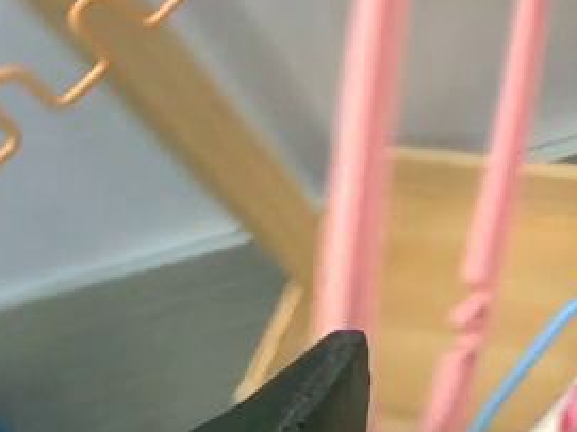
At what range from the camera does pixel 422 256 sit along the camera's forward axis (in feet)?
2.432

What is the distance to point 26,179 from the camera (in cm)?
80.1

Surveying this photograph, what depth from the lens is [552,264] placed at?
686mm

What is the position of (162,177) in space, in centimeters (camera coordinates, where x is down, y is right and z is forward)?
(-3.1, -9.7, 79.9)

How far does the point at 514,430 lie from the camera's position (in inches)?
24.63

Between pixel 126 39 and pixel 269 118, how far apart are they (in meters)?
0.247

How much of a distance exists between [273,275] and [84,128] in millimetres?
189

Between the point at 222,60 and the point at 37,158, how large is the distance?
0.178 meters

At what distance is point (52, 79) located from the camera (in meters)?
0.718

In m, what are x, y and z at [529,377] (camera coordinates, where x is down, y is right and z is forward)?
(0.117, 0.172, 0.642)

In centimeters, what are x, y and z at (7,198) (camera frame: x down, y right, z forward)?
(-1.3, -21.9, 81.9)

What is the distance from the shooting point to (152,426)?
76.7 centimetres

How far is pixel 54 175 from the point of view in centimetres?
79.9

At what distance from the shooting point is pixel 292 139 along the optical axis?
76.8cm

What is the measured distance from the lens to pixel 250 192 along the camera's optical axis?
61.8 centimetres
